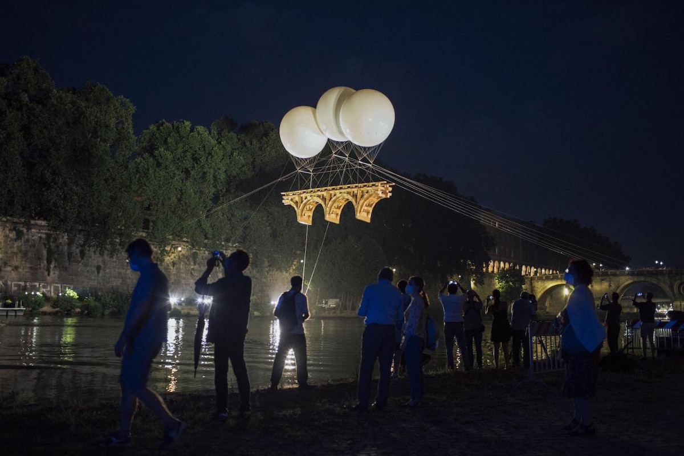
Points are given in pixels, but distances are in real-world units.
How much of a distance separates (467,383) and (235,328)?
4642mm

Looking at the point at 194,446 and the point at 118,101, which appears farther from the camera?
the point at 118,101

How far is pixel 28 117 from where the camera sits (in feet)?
124

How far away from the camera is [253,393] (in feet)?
30.2

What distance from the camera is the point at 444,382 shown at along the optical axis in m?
10.5

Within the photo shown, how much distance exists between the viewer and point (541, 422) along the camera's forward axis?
7.19 meters

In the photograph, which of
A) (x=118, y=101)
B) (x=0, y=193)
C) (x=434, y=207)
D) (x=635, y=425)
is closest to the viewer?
(x=635, y=425)

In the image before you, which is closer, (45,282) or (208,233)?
(45,282)

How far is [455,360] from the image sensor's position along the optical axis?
16.2 m

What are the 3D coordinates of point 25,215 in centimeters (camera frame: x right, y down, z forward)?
(-1713, -66, 3750)

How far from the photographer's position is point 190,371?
12.7 m

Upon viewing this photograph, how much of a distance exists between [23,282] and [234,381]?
29.9 meters

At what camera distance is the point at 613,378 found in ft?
37.3

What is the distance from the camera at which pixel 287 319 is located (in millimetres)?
9500

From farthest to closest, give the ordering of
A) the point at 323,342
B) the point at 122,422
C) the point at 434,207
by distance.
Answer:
1. the point at 434,207
2. the point at 323,342
3. the point at 122,422

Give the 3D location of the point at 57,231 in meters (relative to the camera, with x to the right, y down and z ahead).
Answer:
(-16.02, 0.21, 38.94)

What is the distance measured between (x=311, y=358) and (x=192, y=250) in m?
33.9

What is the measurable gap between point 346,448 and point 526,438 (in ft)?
5.68

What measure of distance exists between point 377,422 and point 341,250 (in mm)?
43733

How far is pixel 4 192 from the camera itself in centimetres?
3578

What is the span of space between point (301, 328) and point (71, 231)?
108ft

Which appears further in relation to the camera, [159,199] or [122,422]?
[159,199]

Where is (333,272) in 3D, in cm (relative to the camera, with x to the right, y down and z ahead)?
(-65, 327, 5128)
